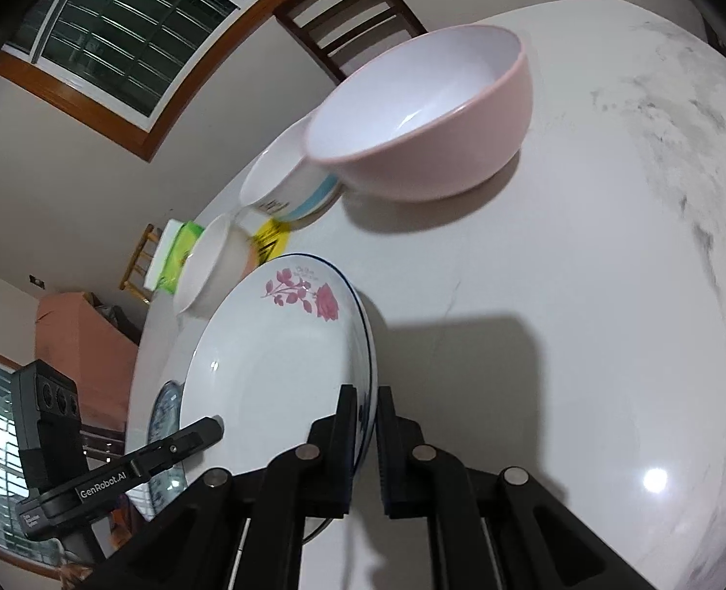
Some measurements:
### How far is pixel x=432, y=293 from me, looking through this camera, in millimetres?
170

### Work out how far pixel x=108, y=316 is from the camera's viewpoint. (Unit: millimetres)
1719

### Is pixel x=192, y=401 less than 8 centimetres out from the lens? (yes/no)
No.

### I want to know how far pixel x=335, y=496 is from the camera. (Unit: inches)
2.5

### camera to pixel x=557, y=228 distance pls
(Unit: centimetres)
13.6

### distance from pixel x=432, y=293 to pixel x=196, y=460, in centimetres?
20.0

